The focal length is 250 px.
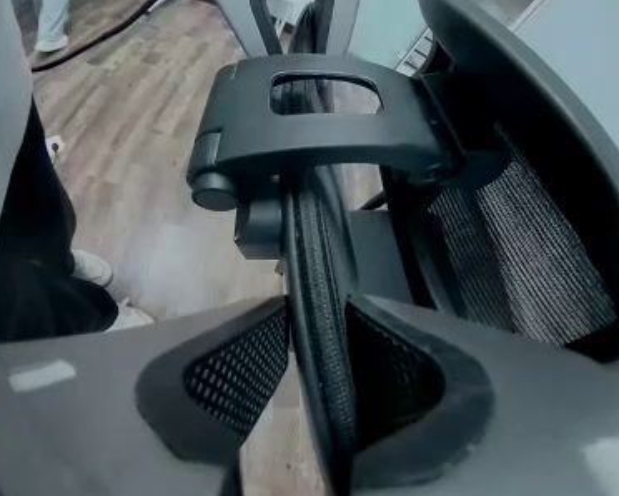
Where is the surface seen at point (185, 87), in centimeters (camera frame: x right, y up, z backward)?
(-84.5, 100.2, -134.2)

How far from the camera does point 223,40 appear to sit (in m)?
1.619

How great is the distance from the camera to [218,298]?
1119mm

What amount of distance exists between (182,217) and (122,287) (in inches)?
16.09

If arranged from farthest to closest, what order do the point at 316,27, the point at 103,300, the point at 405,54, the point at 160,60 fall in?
the point at 405,54
the point at 160,60
the point at 103,300
the point at 316,27

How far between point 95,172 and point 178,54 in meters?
1.122

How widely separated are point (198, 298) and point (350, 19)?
115.1cm

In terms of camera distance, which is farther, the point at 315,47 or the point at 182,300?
the point at 182,300

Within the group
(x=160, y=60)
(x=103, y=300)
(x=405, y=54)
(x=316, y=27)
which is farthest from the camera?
(x=405, y=54)

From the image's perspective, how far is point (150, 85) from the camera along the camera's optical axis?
123.6 cm

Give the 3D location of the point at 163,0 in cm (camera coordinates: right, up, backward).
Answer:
(-141.3, 211.6, -141.0)

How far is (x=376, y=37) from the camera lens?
199.0 centimetres

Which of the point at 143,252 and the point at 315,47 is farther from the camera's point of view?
the point at 143,252

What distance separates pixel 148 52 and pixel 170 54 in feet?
0.526

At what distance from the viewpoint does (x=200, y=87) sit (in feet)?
4.562

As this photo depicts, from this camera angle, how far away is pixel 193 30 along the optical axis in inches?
59.48

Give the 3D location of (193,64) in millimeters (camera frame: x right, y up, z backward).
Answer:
(-879, 1274, -1422)

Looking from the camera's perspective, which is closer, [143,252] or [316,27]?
[316,27]

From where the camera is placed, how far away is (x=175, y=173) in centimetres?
118.2

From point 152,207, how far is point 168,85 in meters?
0.875

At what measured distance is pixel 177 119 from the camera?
126.3 cm

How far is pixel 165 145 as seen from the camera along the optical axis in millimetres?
1195
